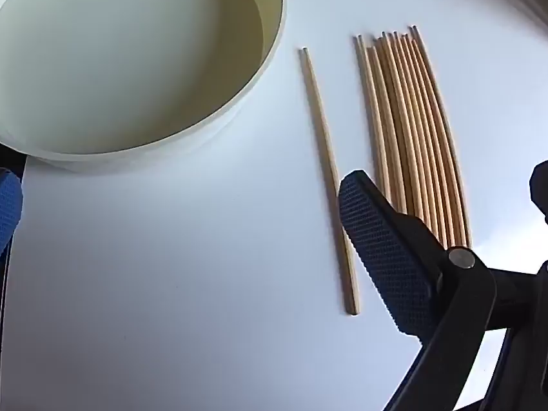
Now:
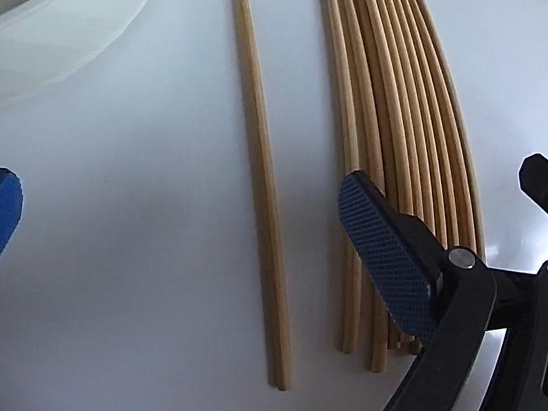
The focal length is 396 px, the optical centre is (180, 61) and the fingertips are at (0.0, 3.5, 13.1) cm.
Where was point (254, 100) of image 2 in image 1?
[327, 155]
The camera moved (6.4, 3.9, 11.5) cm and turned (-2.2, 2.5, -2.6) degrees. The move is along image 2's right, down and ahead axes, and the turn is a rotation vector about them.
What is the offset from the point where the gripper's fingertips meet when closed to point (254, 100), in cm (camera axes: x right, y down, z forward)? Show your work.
Same point in image 1: (327, 155)
Lens distortion: too large to triangulate
Estimated depth ≈ 18.0 cm
Right of the camera = (x − centre x) × depth / focal length = (254 − 180) × 18.0 / 396 = 3.4 cm
Down from the camera = (y − centre y) × depth / focal length = (100 − 61) × 18.0 / 396 = 1.8 cm
From the fingertips = (right, down, depth) − fingertips = (3.4, 1.8, 18.0) − (0.0, 3.5, 13.1) = (3.4, -1.7, 4.9) cm
Between the fingers? no
